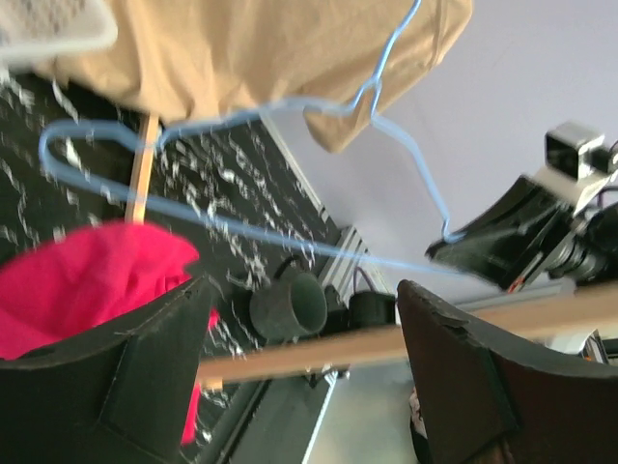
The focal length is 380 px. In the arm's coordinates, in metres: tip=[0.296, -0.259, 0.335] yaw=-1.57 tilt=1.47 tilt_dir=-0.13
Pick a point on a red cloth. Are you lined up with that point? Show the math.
Red cloth: at (95, 275)
Where the gripper would land if lowered straight down: (16, 376)
Error right in the picture ≈ 0.009 m
Error up in the picture ≈ 0.077 m
Picture right, in the arm's axes = (cos(yaw), sin(yaw)) = (cos(-1.57), sin(-1.57)) = (0.001, -1.000)
Picture up, in the arm's axes = (-sin(yaw), cos(yaw)) = (1.000, 0.001)
Move = error right × picture right + error up × picture up = 0.009 × (0.001, -1.000) + 0.077 × (1.000, 0.001) = (0.077, -0.009) m
Target = tip + move = (0.296, -0.259) + (0.077, -0.009) = (0.373, -0.268) m
Distance to move = √(0.077² + (-0.009)²) = 0.078 m
Lined up (within 0.02 m)? 0.078 ≥ 0.02, so no
